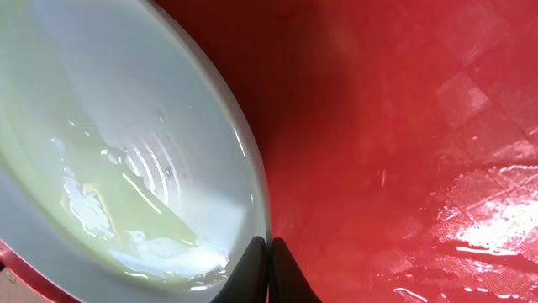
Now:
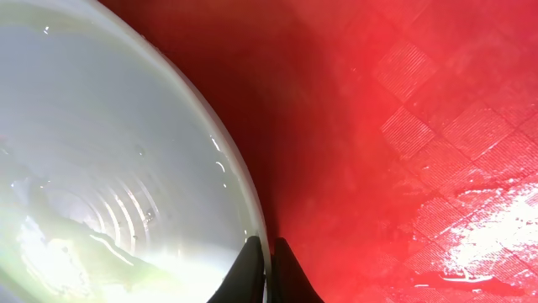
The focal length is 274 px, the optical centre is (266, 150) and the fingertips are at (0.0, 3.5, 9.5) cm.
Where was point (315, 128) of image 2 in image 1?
[364, 86]
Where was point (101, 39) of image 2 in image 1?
out of view
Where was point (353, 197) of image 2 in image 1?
[391, 160]
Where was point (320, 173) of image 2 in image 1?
[361, 133]
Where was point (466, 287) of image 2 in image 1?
[489, 259]
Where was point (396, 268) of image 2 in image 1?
[420, 233]
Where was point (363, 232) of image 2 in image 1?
[394, 196]
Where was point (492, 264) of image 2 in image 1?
[520, 241]
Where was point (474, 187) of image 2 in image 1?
[521, 162]
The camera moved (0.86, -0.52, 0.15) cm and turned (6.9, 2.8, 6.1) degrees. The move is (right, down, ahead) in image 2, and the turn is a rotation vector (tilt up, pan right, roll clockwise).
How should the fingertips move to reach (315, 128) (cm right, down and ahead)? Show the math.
In image 1: (364, 86)
Lens distortion: small
With the camera's turn undone = (364, 86) rotated by (-6.9, -2.8, -6.1) degrees = (342, 112)
Shift in x = 342 - 315 = 27 px
Pixels from centre = 342 - 266 = 76 px
Depth = (focal length · move right - pixels from centre · move ahead) / shift = (274 · 0.86 - 76 · 0.15) / 27 = (235.64 - 11.4) / 27 = 224.24 / 27 = 8.3 cm
Right of the camera = (x - centre x) · depth / focal length = (315 - 266) · 8.3 / 274 = 1.5 cm
Down from the camera = (y - centre y) · depth / focal length = (128 - 150) · 8.3 / 274 = -0.7 cm
Offset = (right, down, depth) - fingertips = (1.5, -0.7, 8.3) - (0.0, 3.5, 9.5) = (1.5, -4.2, -1.2) cm
Between the fingers? no
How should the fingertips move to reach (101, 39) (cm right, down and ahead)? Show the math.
In image 1: out of view, so can't triangulate
Estimated depth ≈ 9.0 cm
Right of the camera = (x - centre x) · depth / focal length = (101 - 266) · 9.0 / 274 = -5.4 cm
Down from the camera = (y - centre y) · depth / focal length = (39 - 150) · 9.0 / 274 = -3.6 cm
Offset = (right, down, depth) - fingertips = (-5.4, -3.6, 9.0) - (0.0, 3.5, 9.5) = (-5.4, -7.1, -0.5) cm
Between the fingers? no
